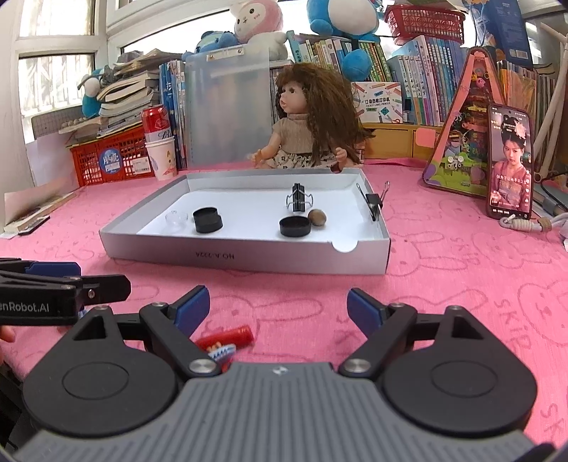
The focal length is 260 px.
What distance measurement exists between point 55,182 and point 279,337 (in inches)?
30.23

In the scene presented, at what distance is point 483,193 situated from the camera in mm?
339

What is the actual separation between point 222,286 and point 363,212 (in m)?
0.192

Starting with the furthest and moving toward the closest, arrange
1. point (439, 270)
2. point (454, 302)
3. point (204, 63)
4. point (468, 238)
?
point (204, 63) > point (468, 238) > point (439, 270) > point (454, 302)

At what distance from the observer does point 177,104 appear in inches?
23.28

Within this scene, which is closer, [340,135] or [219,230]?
[219,230]

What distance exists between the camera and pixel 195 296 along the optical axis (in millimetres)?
114

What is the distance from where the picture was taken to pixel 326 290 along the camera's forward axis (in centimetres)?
20.5

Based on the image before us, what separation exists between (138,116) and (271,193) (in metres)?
0.456

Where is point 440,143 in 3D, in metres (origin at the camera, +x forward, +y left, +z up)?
(0.359, -0.260, 0.134)

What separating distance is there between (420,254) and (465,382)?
0.709ft

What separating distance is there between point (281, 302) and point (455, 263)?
0.552 feet

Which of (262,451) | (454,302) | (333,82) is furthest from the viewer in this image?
(333,82)

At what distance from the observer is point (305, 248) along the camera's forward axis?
8.24 inches

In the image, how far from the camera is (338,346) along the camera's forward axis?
15.4 cm

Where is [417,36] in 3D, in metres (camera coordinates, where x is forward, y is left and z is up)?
(0.459, -0.335, 0.462)

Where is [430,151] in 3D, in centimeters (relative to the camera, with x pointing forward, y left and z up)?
(51.9, -34.2, 17.1)

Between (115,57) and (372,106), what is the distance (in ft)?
3.236

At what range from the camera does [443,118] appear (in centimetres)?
52.5

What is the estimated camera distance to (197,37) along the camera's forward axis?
0.699m

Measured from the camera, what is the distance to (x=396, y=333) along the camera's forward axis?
0.070m

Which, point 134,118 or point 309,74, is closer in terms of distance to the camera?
point 309,74
